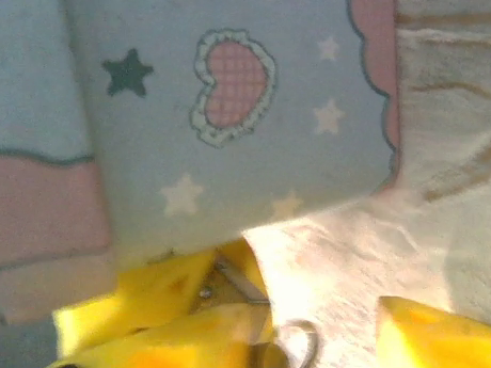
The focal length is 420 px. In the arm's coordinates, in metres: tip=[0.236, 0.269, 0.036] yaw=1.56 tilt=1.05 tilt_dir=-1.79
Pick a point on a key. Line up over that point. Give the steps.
Key: pixel (299, 348)
Where the gripper would land: (313, 319)
Gap right in the picture ≈ -0.045 m
Gap up in the picture ≈ -0.048 m
Picture right, in the arm's axes = (cos(yaw), sin(yaw)) = (cos(1.56), sin(1.56)) = (0.011, 1.000)
Picture up, in the arm's axes = (-sin(yaw), cos(yaw)) = (-1.000, 0.011)
Move = gap right * picture right + gap up * picture up = -0.045 * (0.011, 1.000) + (-0.048) * (-1.000, 0.011) = (0.048, -0.046) m
Target = tip + move = (0.236, 0.269) + (0.048, -0.046) = (0.284, 0.223) m
Length of the move = sqrt(0.048^2 + (-0.046)^2) = 0.066 m
Already lined up (within 0.02 m)? 0.066 >= 0.02, so no
